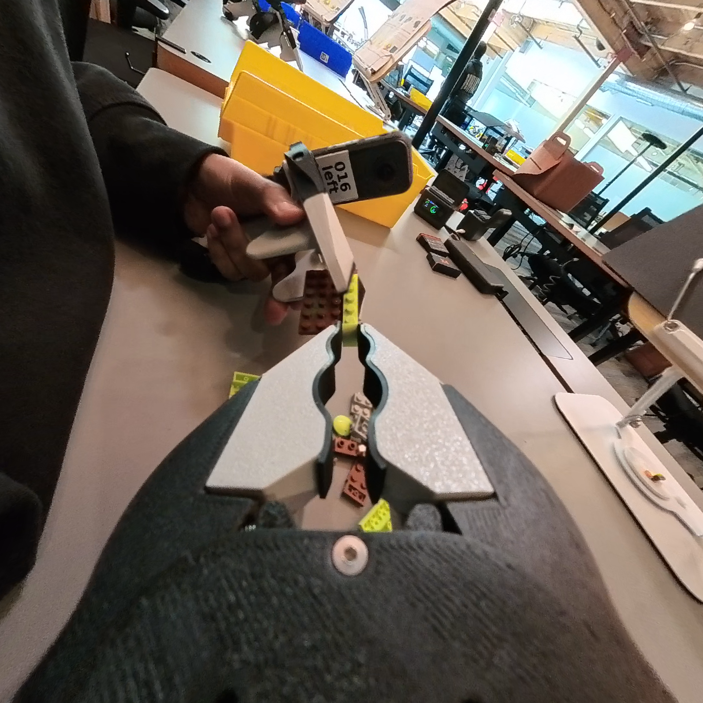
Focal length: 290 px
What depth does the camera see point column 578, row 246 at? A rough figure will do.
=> 153 cm
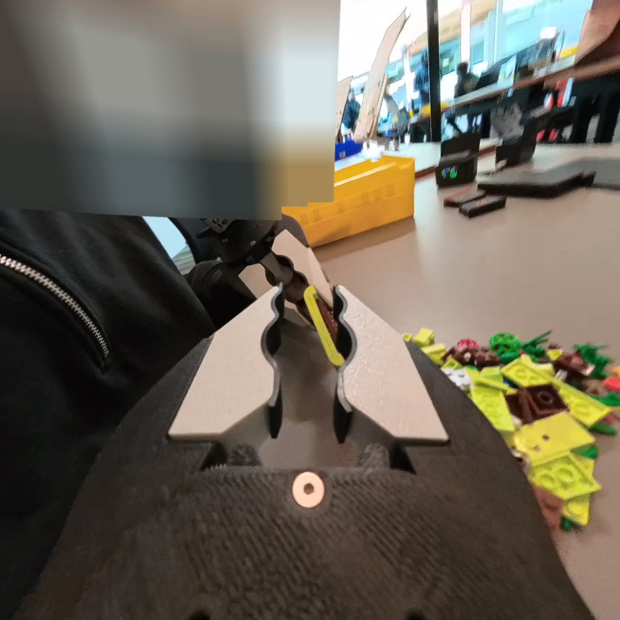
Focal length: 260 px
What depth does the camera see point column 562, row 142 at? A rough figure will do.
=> 203 cm
